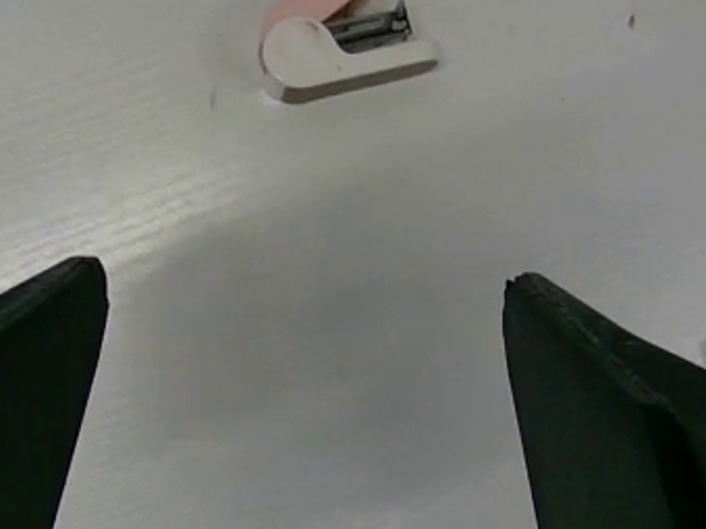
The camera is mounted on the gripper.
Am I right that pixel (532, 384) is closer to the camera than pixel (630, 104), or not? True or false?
true
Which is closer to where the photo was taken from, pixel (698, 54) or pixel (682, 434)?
pixel (682, 434)
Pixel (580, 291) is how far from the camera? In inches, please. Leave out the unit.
12.7
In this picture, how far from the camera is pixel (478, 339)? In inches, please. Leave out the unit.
12.5
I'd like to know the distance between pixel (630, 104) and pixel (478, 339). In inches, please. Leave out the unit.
4.5
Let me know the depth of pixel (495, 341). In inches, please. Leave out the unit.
12.5
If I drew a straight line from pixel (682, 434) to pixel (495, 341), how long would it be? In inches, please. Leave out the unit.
9.5
